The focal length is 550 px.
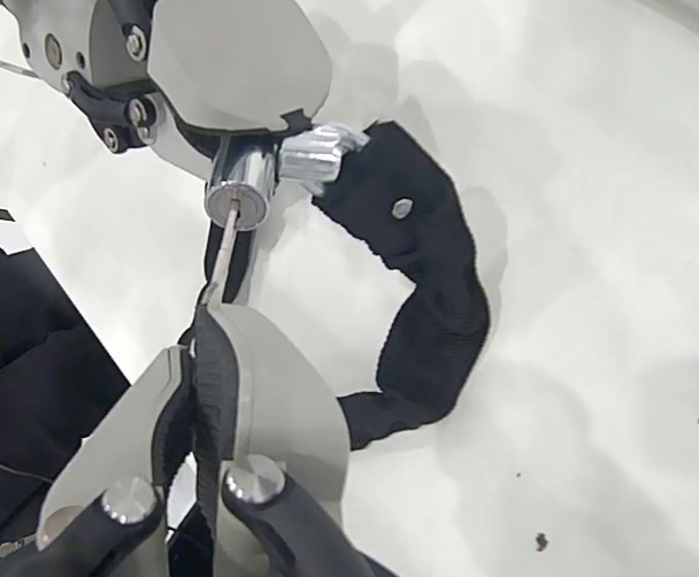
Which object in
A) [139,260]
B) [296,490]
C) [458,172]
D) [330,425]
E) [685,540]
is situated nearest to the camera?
[296,490]

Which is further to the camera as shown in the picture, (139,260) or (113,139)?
(139,260)

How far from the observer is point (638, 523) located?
204 millimetres

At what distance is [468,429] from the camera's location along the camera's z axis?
0.24 meters

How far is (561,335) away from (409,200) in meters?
0.08

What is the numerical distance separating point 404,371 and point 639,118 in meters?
0.12

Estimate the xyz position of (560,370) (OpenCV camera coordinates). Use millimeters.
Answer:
(75, 31, 219)

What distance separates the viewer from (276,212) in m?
0.29

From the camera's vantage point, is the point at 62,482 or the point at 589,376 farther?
the point at 589,376

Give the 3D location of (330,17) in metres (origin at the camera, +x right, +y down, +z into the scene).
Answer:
(-0.011, -0.127, 0.275)

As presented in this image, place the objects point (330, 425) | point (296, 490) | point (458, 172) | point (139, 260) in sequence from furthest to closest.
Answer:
point (139, 260)
point (458, 172)
point (330, 425)
point (296, 490)

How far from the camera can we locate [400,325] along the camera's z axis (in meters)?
0.23

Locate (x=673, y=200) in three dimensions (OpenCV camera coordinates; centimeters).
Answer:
(10.1, -2.7, 20.3)

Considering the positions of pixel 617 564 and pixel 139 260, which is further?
pixel 139 260

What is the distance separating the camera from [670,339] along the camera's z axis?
0.20m

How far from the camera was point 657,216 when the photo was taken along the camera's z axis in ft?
0.68

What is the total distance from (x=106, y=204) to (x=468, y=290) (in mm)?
275

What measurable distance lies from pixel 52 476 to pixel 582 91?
665 millimetres

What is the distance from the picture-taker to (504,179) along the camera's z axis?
232 millimetres

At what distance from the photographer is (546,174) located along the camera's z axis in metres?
0.22

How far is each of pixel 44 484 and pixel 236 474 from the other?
2.334ft

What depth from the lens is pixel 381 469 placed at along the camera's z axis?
256 mm

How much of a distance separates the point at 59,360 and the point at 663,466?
573 millimetres
